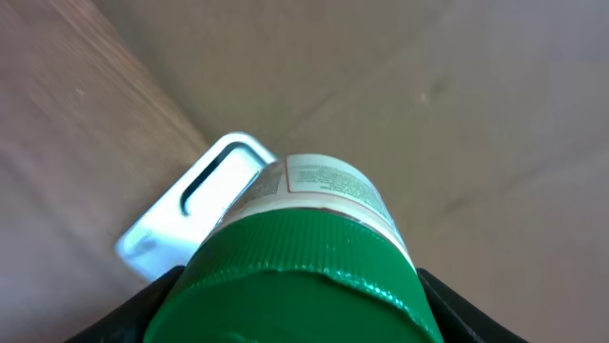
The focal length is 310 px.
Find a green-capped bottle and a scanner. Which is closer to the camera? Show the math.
Green-capped bottle: pixel (324, 181), depth: about 9.4 cm
Scanner: pixel (181, 229), depth: about 21.8 cm
Compare the depths: 9.4 < 21.8
Closer to the camera: green-capped bottle
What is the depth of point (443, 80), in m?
0.237
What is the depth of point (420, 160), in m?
0.271
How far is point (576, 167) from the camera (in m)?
0.221
